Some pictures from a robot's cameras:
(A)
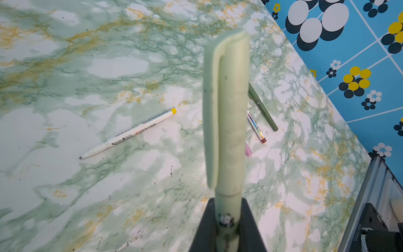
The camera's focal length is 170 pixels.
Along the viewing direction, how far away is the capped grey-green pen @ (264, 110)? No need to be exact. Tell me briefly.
It's about 36 centimeters away.
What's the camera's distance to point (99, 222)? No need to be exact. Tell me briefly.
The camera is 21 centimeters from point (99, 222).
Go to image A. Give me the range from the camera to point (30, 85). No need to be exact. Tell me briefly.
Estimated at 23 centimeters.
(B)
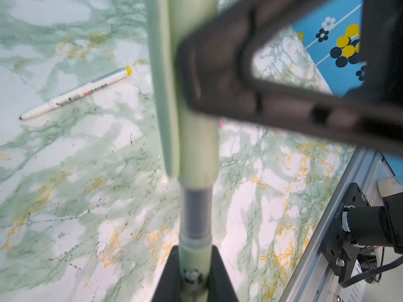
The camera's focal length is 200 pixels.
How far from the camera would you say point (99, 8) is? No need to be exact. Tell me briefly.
I'd estimate 26 centimeters.
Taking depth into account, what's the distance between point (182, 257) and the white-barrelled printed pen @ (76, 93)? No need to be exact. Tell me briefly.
The distance is about 22 centimeters.
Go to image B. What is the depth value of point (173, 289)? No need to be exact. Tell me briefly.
That's 7 centimeters.
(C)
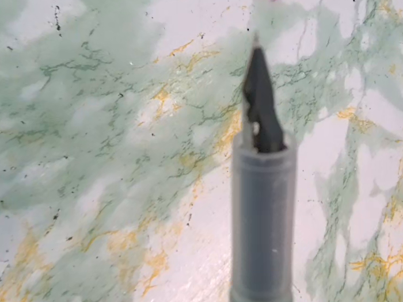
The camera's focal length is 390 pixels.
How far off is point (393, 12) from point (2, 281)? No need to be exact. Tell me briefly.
roughly 33 centimeters
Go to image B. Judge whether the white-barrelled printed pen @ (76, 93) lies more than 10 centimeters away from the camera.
yes
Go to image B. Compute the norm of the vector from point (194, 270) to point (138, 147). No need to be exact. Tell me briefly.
roughly 19 centimeters
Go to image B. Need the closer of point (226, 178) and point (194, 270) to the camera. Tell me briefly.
Point (194, 270), I think.
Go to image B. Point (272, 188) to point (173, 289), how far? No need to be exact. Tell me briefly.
It comes to 30 centimeters.
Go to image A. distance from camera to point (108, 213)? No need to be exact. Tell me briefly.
22 centimeters or so.
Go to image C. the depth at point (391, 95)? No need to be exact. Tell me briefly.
Somewhere near 30 centimeters.
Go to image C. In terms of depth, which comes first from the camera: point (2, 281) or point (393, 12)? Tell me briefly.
Point (2, 281) is nearer the lens.
